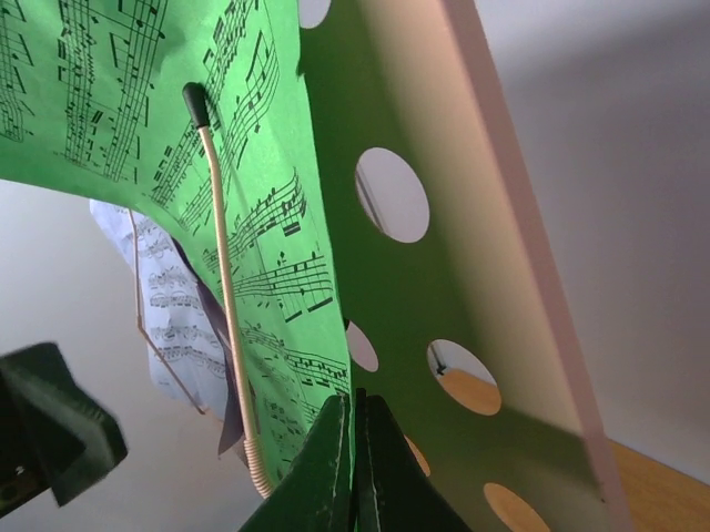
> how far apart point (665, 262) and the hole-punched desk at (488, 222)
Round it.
Roughly 50 centimetres in a straight line.
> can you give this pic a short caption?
a dark gripper reaches the edge of a green page of sheet music on a panel with round holes.
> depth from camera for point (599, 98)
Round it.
The camera is 43 centimetres from point (599, 98).
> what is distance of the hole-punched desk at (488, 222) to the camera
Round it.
Its depth is about 7 centimetres.
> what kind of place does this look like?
it looks like an indoor room with plain pale walls and a wood-coloured surface, probably the floor, at the lower right.
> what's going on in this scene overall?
a black gripper is up close at the edge of a green sheet of printed music, which rests against a pale panel with round holes and has a thin arm with a black tip across it. behind it on the left there's more sheet music on white paper, and the whole view is tilted.
